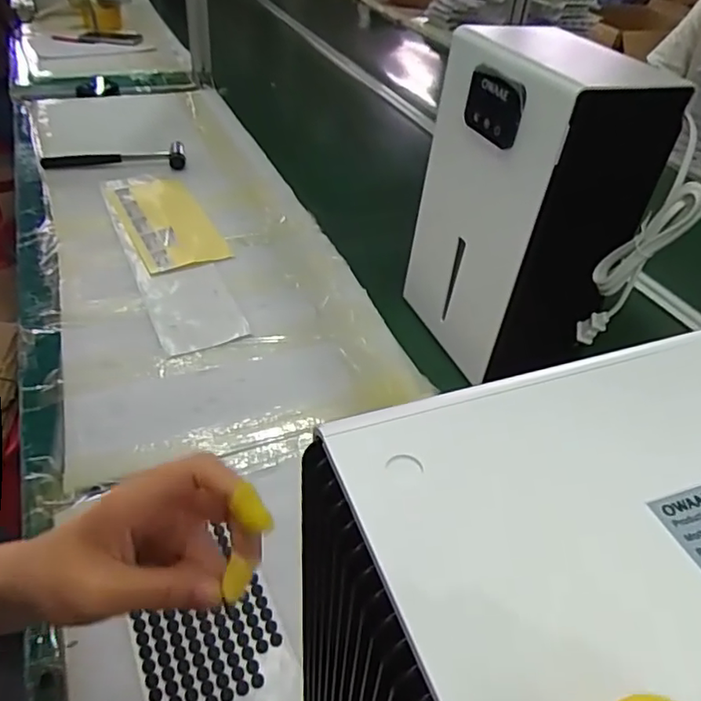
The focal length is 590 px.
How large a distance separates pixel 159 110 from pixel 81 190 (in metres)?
0.43

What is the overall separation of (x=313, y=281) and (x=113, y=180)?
45.7 centimetres

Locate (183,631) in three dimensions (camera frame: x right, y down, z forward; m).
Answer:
(-0.130, 0.219, 0.462)

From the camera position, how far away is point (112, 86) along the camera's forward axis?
4.538ft

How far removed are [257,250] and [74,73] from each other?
3.251ft

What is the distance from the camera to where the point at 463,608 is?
5.20 inches

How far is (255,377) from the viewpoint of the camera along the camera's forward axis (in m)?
0.68

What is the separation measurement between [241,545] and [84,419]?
16.28 inches

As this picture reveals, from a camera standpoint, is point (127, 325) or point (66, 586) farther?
point (127, 325)

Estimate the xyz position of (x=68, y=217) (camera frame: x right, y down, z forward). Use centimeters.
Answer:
(-44.6, -21.0, 93.8)

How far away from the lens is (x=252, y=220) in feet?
3.11

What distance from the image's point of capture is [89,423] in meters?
0.61

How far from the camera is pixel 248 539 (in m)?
0.27

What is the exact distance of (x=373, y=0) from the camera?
8.210 ft

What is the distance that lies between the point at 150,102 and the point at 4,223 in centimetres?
103.4

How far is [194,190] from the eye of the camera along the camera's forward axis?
105.5cm

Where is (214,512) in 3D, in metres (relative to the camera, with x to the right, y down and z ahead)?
(-0.065, 0.077, 0.283)

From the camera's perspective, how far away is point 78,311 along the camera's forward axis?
755mm

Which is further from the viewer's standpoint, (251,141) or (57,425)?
(251,141)

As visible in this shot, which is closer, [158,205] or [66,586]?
[66,586]

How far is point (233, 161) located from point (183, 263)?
0.40 m

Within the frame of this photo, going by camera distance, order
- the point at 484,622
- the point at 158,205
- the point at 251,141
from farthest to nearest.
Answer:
the point at 251,141, the point at 158,205, the point at 484,622

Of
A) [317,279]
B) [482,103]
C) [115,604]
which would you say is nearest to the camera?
[115,604]
